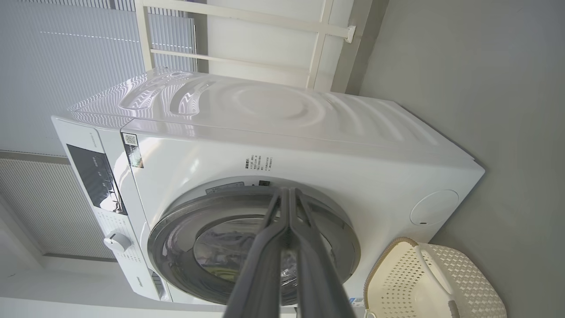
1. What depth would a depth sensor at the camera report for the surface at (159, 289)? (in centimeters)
60.1 cm
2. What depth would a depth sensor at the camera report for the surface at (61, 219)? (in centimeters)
145.4 cm
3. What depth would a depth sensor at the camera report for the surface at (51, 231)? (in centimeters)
151.2 cm
